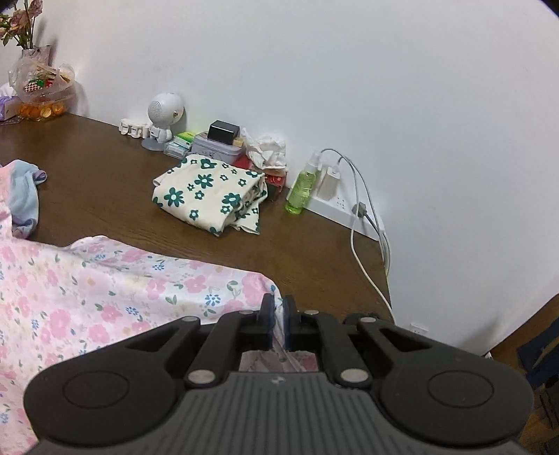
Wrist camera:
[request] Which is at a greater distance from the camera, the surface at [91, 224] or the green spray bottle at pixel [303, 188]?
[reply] The green spray bottle at pixel [303, 188].
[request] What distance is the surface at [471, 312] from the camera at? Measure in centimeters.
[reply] 64.5 centimeters.
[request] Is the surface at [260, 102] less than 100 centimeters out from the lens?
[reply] Yes.
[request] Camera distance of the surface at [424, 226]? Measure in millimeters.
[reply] 553 millimeters.
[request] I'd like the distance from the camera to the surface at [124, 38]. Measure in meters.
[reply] 0.447 meters.
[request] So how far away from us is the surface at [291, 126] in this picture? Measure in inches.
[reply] 20.1 inches.
